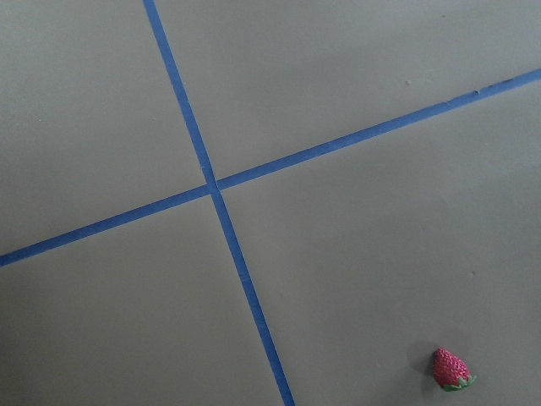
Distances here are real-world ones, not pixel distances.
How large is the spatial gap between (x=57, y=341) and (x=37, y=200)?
13.5 centimetres

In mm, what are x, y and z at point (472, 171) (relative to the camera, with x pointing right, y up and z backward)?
(191, 32, -374)

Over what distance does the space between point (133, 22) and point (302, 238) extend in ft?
0.852

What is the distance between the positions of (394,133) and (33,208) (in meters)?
0.350

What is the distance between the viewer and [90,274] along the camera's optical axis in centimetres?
37.3

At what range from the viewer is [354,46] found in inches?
14.72

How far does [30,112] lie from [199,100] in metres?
0.161

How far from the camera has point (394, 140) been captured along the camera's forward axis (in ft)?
1.227

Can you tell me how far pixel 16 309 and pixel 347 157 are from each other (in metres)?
0.347

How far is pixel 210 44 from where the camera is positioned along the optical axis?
37.3 cm

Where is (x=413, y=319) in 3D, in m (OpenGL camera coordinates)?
(0.136, -0.109, -0.374)

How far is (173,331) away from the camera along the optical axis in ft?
1.224

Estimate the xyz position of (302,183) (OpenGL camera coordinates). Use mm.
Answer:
(30, 21, -374)

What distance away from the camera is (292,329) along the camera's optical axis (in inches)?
14.72

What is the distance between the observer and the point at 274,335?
0.374m

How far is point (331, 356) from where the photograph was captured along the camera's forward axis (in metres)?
0.374

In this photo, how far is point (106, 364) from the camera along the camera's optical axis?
373 mm

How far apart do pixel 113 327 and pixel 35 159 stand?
17.6 centimetres
